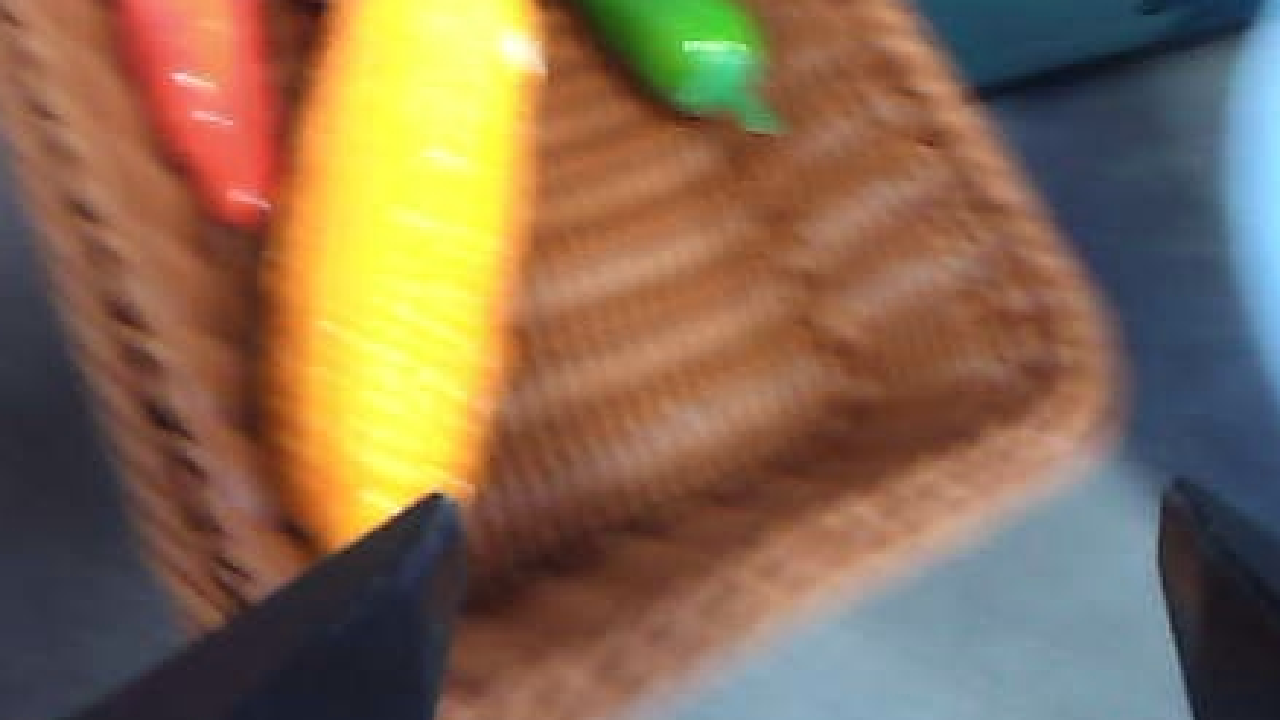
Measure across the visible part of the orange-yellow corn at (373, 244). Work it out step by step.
Physical size ≈ 4.9 cm
Endpoints: (278, 231), (518, 264)
Size in pixels = sqrt((518 - 278)^2 + (264 - 231)^2) = 242 px
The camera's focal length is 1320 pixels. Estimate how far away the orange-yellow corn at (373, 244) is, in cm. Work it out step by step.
Depth = focal length * physical size / size in pixels = 1320 * 4.9 / 242 = 26.7 cm
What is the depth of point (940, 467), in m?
0.28
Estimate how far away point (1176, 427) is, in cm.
37.9
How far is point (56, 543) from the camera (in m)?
0.26
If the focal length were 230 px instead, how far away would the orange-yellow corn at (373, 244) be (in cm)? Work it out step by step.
Depth = focal length * physical size / size in pixels = 230 * 4.9 / 242 = 4.7 cm
